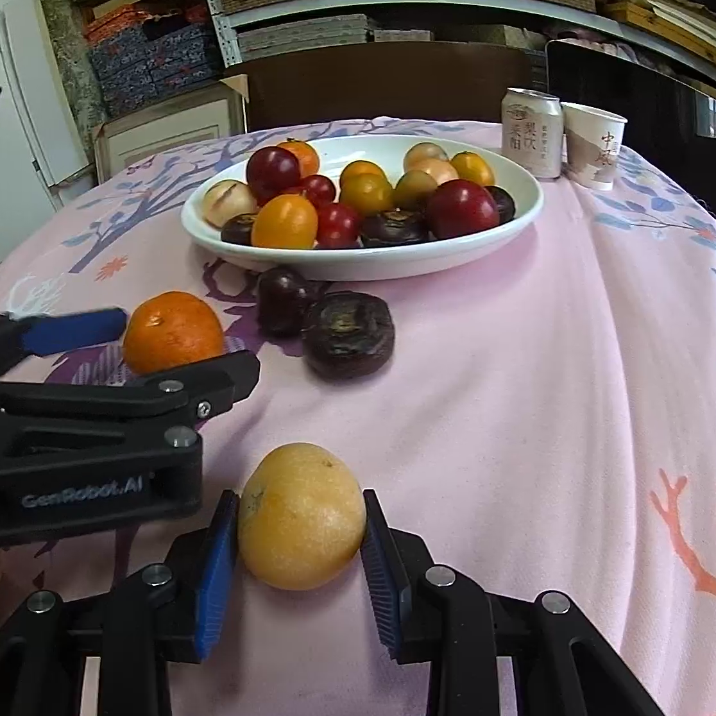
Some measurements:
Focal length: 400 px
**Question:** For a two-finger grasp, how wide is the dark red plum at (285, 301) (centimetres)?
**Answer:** Probably around 2.8 centimetres.

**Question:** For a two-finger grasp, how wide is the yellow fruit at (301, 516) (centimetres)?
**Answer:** Probably around 3.6 centimetres.

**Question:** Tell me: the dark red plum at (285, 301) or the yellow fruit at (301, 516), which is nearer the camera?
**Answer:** The nearer one is the yellow fruit.

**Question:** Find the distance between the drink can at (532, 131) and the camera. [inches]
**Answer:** Its depth is about 10.1 inches.

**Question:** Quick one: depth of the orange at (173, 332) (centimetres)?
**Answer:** Approximately 15.9 centimetres.

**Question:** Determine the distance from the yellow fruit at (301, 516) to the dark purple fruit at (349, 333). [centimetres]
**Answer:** Somewhere around 8.3 centimetres.

